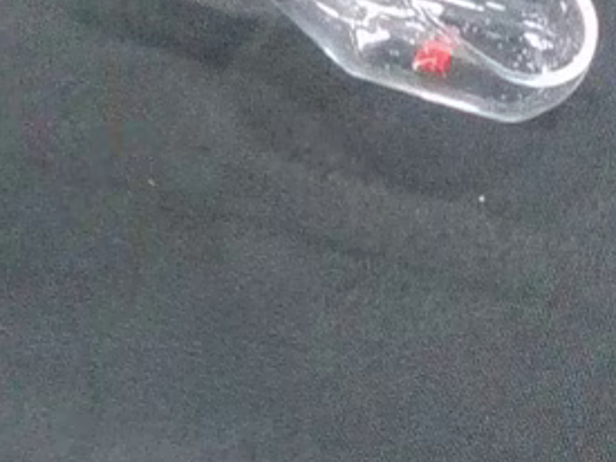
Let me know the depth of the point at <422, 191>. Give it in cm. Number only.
27.2
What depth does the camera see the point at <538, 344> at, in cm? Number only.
25.4
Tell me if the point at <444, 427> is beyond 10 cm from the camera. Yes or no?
Yes
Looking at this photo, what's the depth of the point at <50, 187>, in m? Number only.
0.275
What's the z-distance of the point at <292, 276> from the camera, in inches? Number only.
10.4
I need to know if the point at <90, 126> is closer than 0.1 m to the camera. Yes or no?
No
